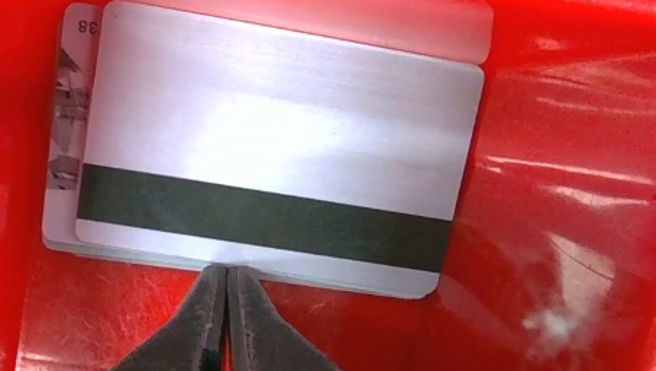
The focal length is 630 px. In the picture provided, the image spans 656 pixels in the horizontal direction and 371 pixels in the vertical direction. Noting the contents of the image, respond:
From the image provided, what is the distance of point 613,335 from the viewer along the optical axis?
99 millimetres

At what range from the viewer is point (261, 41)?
5.62 inches

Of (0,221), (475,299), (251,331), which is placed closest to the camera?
(251,331)

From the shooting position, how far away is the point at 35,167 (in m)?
0.134

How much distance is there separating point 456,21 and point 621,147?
0.172 feet

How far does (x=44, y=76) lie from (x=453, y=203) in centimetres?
9.9

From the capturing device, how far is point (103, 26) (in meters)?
0.136

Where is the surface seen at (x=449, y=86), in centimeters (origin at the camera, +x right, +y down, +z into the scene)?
(2.7, -2.3, 15.2)

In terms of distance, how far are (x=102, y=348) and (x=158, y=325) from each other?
0.015m

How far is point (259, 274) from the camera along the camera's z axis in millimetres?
152

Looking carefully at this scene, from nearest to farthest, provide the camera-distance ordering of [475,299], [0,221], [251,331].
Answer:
1. [251,331]
2. [0,221]
3. [475,299]

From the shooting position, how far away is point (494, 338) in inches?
5.18

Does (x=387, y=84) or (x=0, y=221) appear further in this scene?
(x=387, y=84)

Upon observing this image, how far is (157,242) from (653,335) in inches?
3.99

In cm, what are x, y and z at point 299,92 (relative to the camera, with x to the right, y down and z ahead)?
(-0.7, -2.1, 14.6)

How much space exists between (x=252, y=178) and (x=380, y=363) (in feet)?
0.191

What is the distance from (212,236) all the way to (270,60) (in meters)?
0.043

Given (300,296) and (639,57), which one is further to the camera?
(300,296)

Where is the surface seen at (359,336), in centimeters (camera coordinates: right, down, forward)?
(0.8, 3.8, 16.1)

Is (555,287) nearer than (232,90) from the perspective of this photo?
Yes

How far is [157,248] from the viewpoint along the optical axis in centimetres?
14.7

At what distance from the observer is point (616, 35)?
0.097 metres

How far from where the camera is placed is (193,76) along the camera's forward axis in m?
0.141
